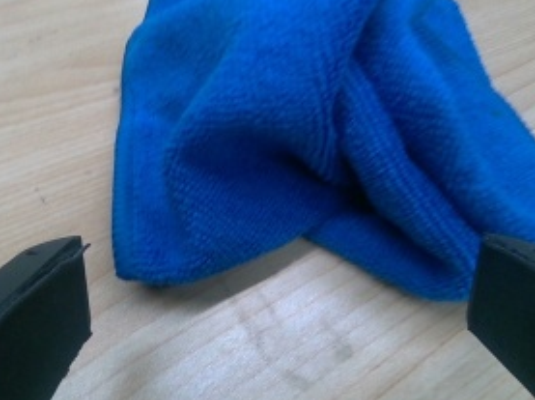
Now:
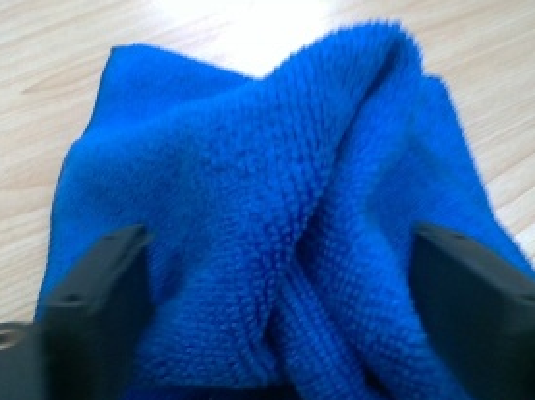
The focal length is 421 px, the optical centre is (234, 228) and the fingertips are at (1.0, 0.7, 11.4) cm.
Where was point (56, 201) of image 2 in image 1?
[127, 65]
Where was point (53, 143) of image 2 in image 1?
[111, 35]
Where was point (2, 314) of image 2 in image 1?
[76, 155]
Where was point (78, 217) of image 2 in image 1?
[149, 72]
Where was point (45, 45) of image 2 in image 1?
out of view
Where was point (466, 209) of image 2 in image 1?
[473, 85]
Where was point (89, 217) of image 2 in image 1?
[160, 70]
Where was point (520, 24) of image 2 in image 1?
out of view
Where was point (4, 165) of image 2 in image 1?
[68, 49]
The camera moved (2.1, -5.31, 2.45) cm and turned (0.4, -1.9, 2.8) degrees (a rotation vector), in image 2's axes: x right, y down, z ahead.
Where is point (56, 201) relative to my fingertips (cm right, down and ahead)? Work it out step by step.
In image 1: (127, 65)
Lens distortion: small
Corrected for the turn = (127, 65) rotated by (-0.4, 1.9, -2.8) degrees = (134, 75)
Disparity in y = 75 - 201 = -126 px
Pixels from centre = 75 - 228 = -153 px
Depth = (focal length * move down - pixels from centre * move ahead) / disparity = (421 * (-5.31) - (-153) * 2.45) / (-126) = (-2235.51 - (-374.85)) / (-126) = -1860.66 / (-126) = 14.8 cm
Right of the camera = (x - centre x) * depth / focal length = (56 - 234) * 14.8 / 421 = -6.3 cm
Down from the camera = (y - centre y) * depth / focal length = (201 - 228) * 14.8 / 421 = -0.9 cm
Offset = (right, down, depth) - fingertips = (-6.3, -0.9, 14.8) - (1.0, 0.7, 11.4) = (-7.3, -1.6, 3.4) cm
Is that point where the fingertips would close? no
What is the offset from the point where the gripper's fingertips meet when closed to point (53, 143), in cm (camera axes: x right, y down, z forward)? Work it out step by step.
In image 1: (111, 35)
Lens distortion: small
Corrected for the turn = (111, 35) rotated by (-0.4, 1.9, -2.8) degrees = (117, 46)
Disparity in y = 46 - 143 = -97 px
Pixels from centre = 46 - 228 = -182 px
Depth = (focal length * move down - pixels from centre * move ahead) / disparity = (421 * (-5.31) - (-182) * 2.45) / (-97) = (-2235.51 - (-445.9)) / (-97) = -1789.61 / (-97) = 18.4 cm
Right of the camera = (x - centre x) * depth / focal length = (53 - 234) * 18.4 / 421 = -7.9 cm
Down from the camera = (y - centre y) * depth / focal length = (143 - 228) * 18.4 / 421 = -3.7 cm
Offset = (right, down, depth) - fingertips = (-7.9, -3.7, 18.4) - (1.0, 0.7, 11.4) = (-8.9, -4.4, 7.0) cm
Is that point where the fingertips would close? no
